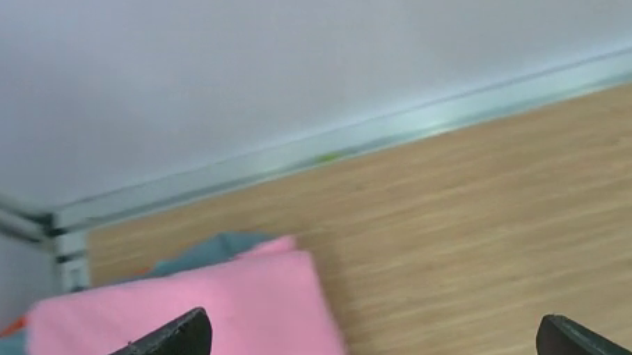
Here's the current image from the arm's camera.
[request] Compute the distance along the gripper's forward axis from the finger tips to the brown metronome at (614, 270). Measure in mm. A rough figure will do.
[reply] I'd need a view that shows the brown metronome, and this one doesn't.
